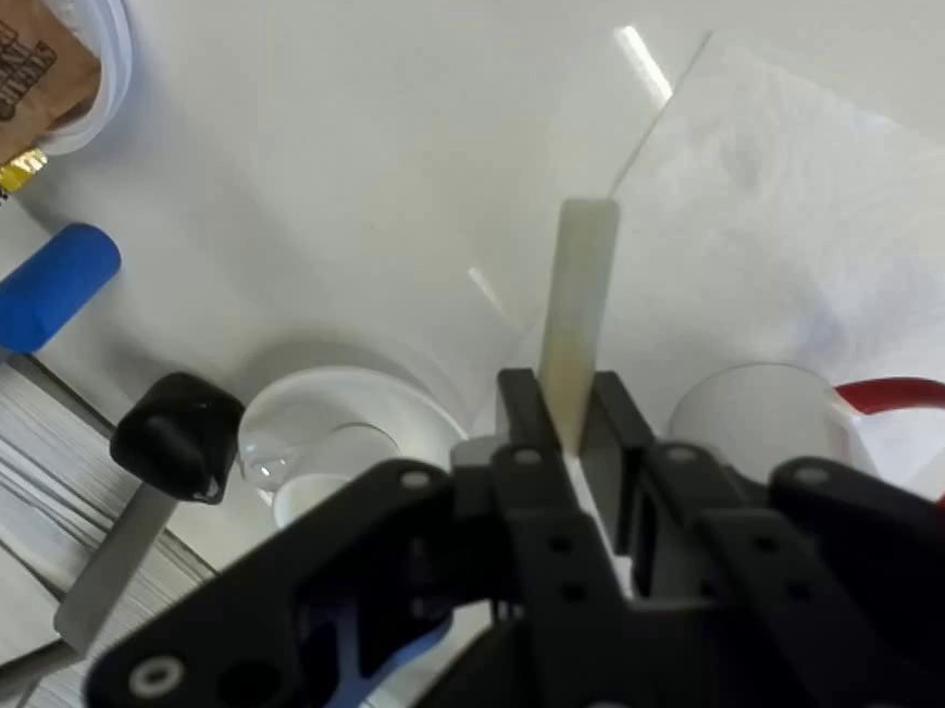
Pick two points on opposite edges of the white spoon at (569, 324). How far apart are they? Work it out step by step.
Actual size ≈ 1.1 cm
Opposite edges: (545, 321), (600, 329)
Apparent size = √((600 - 545)² + (329 - 321)²) = 56 px
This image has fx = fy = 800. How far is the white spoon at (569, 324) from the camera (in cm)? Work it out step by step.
Depth = focal length × actual size / apparent size = 800 × 1.1 / 56 = 15.7 cm
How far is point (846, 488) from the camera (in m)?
0.117
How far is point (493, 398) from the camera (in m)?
0.374
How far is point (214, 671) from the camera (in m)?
0.084
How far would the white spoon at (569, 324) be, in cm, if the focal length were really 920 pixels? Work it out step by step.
Depth = focal length × actual size / apparent size = 920 × 1.1 / 56 = 18.1 cm
